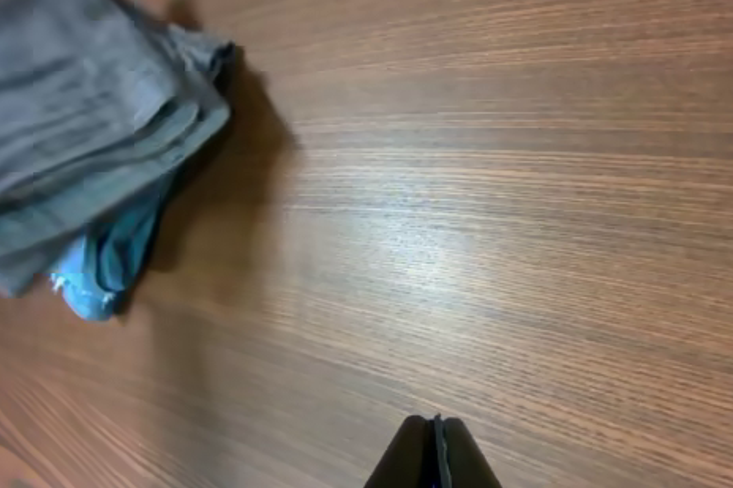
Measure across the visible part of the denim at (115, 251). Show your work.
Actual size ≈ 15.3 cm
Endpoints: (71, 307), (173, 180)
Apparent size = √((173 - 71)² + (307 - 180)²) = 163 px
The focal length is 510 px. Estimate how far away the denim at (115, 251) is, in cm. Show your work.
Depth = focal length · actual size / apparent size = 510 · 15.3 / 163 = 47.9 cm
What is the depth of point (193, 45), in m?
0.426
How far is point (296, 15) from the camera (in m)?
0.426
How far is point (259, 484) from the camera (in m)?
0.363
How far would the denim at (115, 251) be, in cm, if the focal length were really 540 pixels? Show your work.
Depth = focal length · actual size / apparent size = 540 · 15.3 / 163 = 50.7 cm
